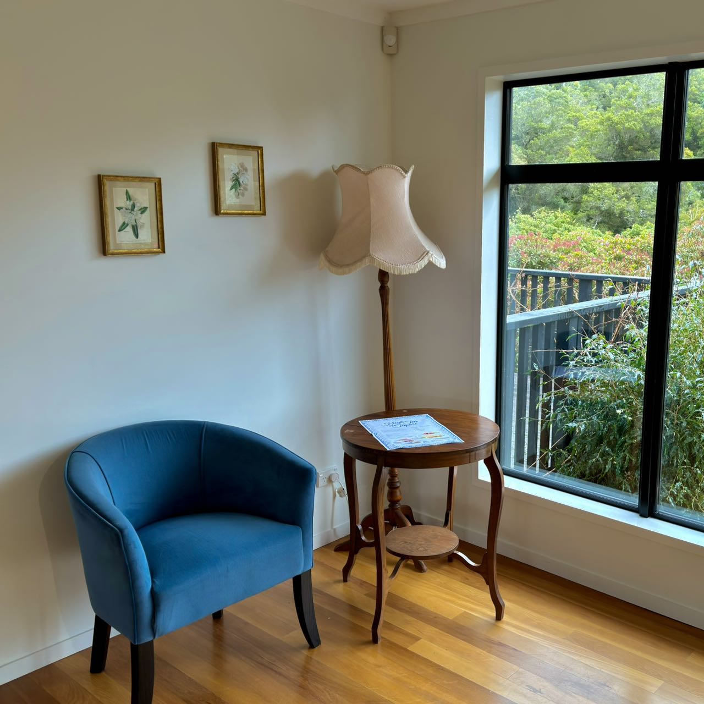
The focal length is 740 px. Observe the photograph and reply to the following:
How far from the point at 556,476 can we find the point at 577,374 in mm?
466

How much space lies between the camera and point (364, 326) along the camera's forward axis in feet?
11.4

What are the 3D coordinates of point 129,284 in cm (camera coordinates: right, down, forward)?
(-79, -24, 263)

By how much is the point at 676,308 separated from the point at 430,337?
1097mm

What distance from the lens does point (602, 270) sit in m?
2.95

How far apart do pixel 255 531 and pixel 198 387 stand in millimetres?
699

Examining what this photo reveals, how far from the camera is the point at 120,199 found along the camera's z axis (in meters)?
2.56

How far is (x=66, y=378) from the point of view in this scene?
250cm

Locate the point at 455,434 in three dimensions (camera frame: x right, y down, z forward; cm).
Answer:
(39, 31, 279)

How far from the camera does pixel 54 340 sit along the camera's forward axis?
2459mm

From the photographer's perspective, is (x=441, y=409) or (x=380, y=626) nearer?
(x=380, y=626)

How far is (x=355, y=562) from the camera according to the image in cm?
327

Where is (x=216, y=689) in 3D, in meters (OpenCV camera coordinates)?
(-0.44, 1.10, 2.41)

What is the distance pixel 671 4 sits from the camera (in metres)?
2.50

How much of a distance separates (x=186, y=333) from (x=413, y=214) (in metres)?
1.23

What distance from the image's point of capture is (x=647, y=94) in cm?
271

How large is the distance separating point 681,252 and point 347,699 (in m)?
1.95

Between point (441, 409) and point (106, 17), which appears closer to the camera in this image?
point (106, 17)

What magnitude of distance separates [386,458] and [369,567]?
81 cm

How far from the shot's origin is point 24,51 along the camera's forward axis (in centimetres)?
228
